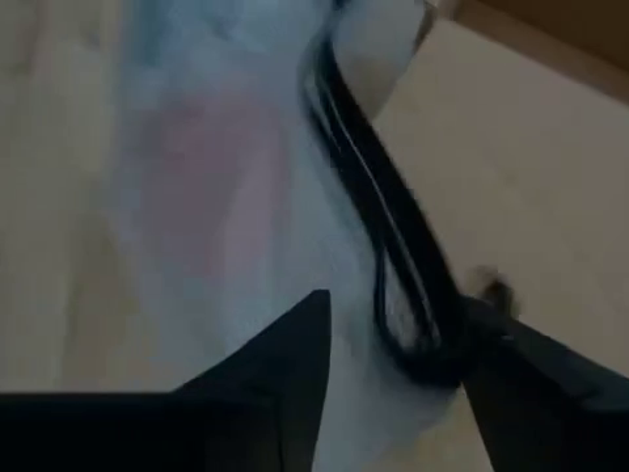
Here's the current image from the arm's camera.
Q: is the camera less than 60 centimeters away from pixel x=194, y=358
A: Yes.
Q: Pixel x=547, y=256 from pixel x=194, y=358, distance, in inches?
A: 8.7 inches.
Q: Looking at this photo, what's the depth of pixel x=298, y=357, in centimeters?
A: 7.1 centimeters.
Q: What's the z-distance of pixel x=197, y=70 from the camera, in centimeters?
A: 39.1 centimeters.
